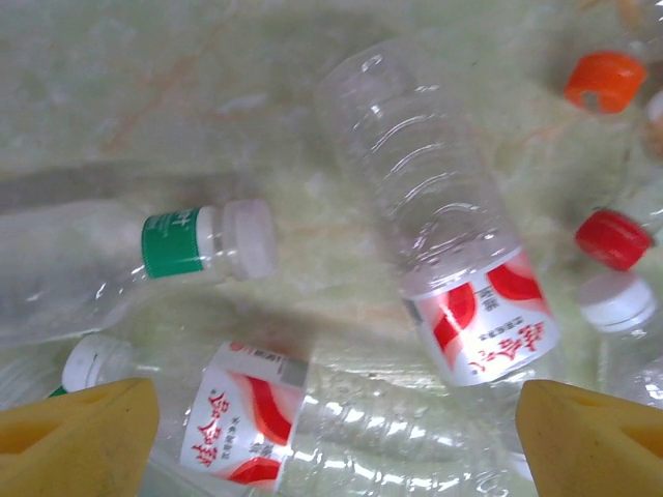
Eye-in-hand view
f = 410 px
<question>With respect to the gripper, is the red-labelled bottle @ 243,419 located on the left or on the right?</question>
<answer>Left.</answer>
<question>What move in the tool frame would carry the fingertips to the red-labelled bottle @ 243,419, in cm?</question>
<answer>Left by 4.3 cm, down by 8.8 cm, forward by 5.5 cm.</answer>
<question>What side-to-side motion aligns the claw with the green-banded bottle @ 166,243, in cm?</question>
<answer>Left by 8.0 cm.</answer>
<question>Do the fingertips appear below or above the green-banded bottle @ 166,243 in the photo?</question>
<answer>Below.</answer>
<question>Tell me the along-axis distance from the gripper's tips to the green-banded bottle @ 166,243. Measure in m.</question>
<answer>~0.097 m.</answer>
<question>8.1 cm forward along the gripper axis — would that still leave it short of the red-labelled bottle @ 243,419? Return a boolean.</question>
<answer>False</answer>
